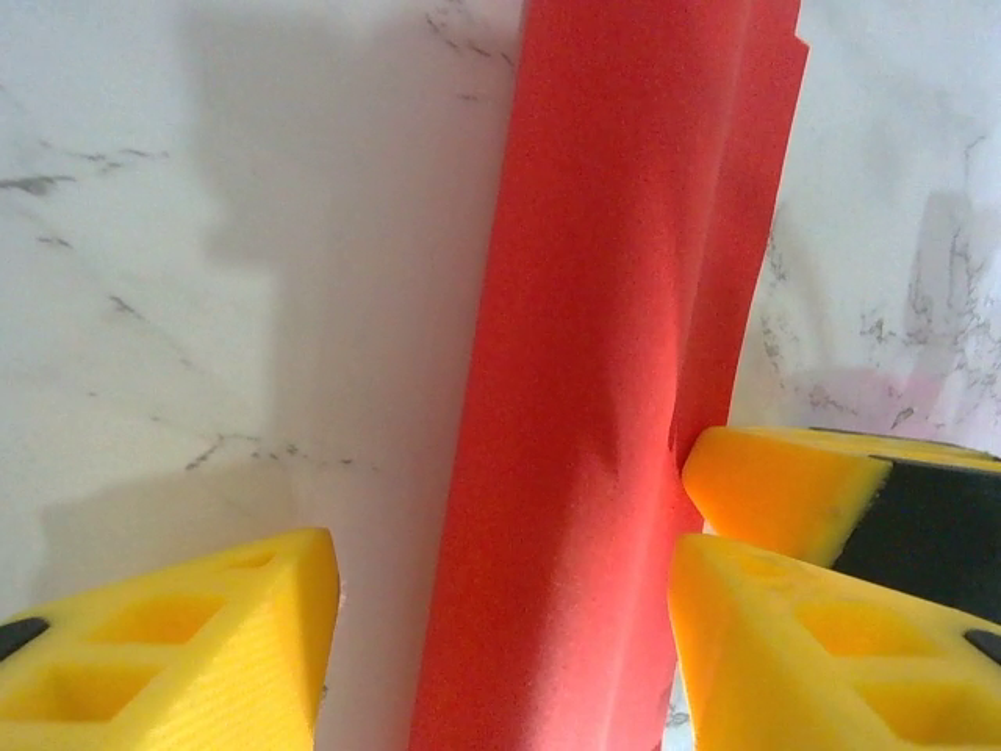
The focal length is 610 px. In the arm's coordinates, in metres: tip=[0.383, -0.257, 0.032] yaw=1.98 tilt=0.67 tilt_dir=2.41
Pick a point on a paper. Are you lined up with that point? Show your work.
Paper: at (610, 391)
Where the gripper would land if lowered straight down: (466, 534)
Error right in the picture ≈ 0.021 m
Error up in the picture ≈ 0.024 m
Picture right, in the arm's axes = (cos(yaw), sin(yaw)) = (cos(1.98), sin(1.98)) = (-0.398, 0.917)
Picture up, in the arm's axes = (-sin(yaw), cos(yaw)) = (-0.917, -0.398)
Move = error right × picture right + error up × picture up = 0.021 × (-0.398, 0.917) + 0.024 × (-0.917, -0.398) = (-0.030, 0.010) m
New position = tip + move = (0.383, -0.257) + (-0.030, 0.010) = (0.353, -0.247) m
Length of the move = √((-0.030)² + 0.010²) = 0.032 m
Lined up (within 0.02 m)? 0.032 ≥ 0.02, so no
